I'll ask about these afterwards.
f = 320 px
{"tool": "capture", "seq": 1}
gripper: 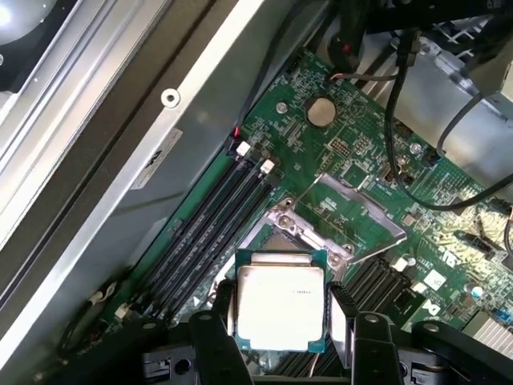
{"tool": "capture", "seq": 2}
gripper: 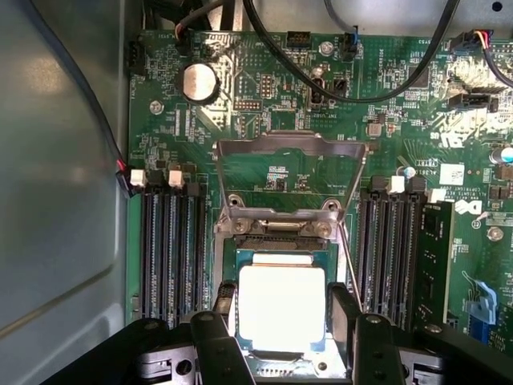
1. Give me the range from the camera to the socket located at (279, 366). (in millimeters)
183 millimeters, roughly.
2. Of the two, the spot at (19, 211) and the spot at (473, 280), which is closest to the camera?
That's the spot at (19, 211).
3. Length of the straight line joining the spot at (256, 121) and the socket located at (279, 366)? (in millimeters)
Looks like 142 millimeters.
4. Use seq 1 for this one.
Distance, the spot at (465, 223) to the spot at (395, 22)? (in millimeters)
The distance is about 151 millimeters.
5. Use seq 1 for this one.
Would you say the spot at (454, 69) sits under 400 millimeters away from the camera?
yes
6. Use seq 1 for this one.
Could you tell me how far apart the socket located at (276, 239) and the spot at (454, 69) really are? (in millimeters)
Around 185 millimeters, point to point.
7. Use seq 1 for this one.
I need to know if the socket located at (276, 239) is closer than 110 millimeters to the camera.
no
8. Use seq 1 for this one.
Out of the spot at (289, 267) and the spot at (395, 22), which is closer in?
Closer: the spot at (289, 267)
